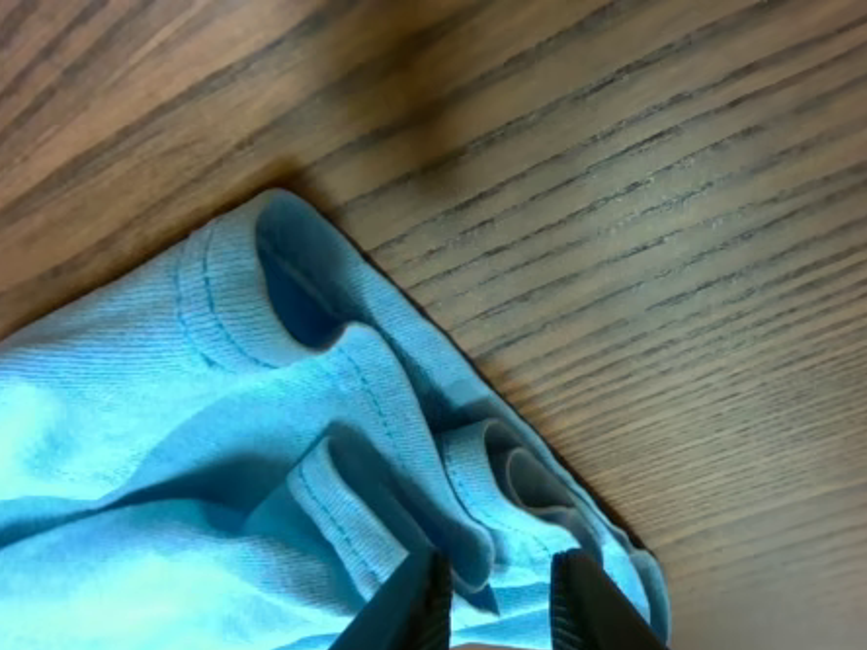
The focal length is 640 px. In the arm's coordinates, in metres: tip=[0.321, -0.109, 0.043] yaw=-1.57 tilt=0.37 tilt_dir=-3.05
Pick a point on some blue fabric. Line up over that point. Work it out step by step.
Blue fabric: pixel (172, 479)
Where the gripper would land: (489, 348)
Error right in the image ≈ -0.069 m
Error up in the image ≈ -0.025 m
Image right, in the arm's axes = (cos(yaw), sin(yaw)) = (cos(-1.57), sin(-1.57)) = (0.001, -1.000)
Image up, in the arm's axes = (-sin(yaw), cos(yaw)) = (1.000, 0.001)
Move = error right · image right + error up · image up = -0.069 · (0.001, -1.000) + (-0.025) · (1.000, 0.001) = (-0.025, 0.069) m
Target = tip + move = (0.321, -0.109) + (-0.025, 0.069) = (0.296, -0.040) m
Distance to move = √((-0.025)² + 0.069²) = 0.073 m
Lined up before moving (within 0.02 m)? 0.073 ≥ 0.02, so no
